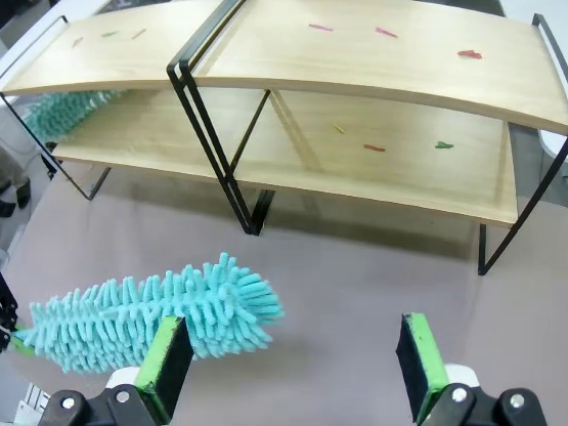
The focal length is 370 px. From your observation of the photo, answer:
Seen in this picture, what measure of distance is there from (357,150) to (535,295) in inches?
15.21

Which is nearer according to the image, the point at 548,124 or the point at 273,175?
the point at 548,124

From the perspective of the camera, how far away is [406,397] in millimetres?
470

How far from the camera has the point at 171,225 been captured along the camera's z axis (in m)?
0.692

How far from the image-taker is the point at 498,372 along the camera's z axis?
45.9cm

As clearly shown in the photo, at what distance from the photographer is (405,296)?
21.68 inches

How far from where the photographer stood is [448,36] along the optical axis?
351mm

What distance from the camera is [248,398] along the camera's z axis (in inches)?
19.94

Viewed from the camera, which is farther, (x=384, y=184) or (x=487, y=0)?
(x=487, y=0)

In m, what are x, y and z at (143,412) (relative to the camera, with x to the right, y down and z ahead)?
(-0.038, 0.054, 0.086)

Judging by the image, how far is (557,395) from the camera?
1.353 feet

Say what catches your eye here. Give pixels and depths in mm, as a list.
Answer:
- shelves (423, 73): 321 mm

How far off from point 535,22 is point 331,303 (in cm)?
51.2

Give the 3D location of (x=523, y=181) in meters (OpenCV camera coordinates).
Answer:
(1.027, -0.141, 1.358)

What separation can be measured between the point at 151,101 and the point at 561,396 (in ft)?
2.894

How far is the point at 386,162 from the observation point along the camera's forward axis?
1.617ft

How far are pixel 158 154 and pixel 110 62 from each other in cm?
18.2

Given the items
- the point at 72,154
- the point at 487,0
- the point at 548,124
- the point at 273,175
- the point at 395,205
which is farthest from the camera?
the point at 487,0
